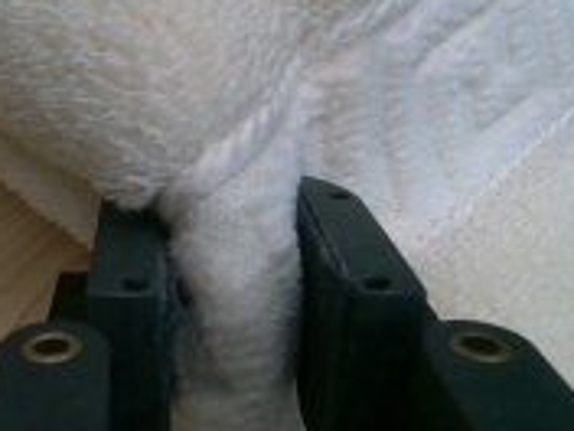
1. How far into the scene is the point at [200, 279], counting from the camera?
3.5 in
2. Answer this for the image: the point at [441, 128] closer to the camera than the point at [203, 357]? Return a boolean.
false
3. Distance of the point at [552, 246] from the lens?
6.0 in
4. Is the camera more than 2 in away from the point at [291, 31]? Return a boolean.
true
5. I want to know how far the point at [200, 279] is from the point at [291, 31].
1.6 in
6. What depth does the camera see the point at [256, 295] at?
3.6 in
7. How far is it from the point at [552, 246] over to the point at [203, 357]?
3.5 in
